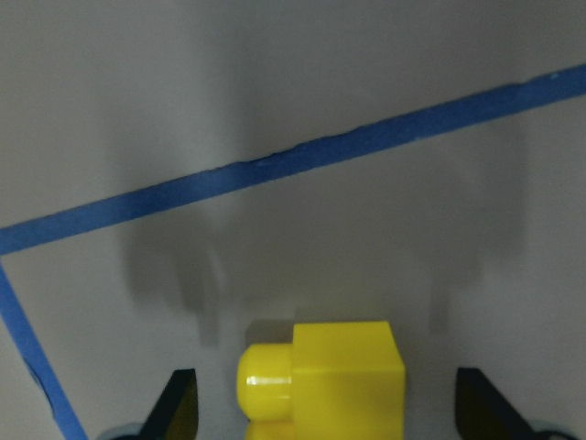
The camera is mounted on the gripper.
| pixel x=202, y=151 depth value (cm) | 15 |
| deeper of pixel x=490, y=108 and pixel x=231, y=388 | pixel x=231, y=388 |
| pixel x=482, y=65 camera range (cm) | 14 |
